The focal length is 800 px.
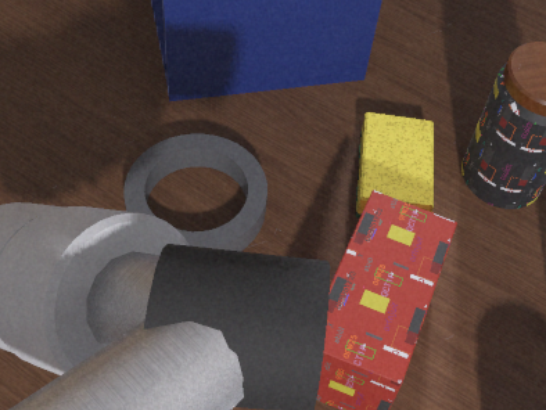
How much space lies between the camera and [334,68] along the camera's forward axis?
0.70 m

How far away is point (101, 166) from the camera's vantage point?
653mm

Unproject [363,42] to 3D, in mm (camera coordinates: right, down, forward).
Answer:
(77, -140, 680)

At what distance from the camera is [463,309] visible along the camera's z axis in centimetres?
59.9

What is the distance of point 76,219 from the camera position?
356 millimetres

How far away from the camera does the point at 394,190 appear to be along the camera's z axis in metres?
0.62

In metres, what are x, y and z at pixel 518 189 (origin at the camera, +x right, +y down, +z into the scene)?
(0.195, -0.012, 0.621)

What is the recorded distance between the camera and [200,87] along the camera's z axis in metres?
0.69

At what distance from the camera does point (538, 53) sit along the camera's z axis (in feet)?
1.86

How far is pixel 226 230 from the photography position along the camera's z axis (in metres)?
0.60

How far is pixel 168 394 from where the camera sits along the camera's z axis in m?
0.26

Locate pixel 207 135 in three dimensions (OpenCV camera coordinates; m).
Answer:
(-0.051, -0.056, 0.646)
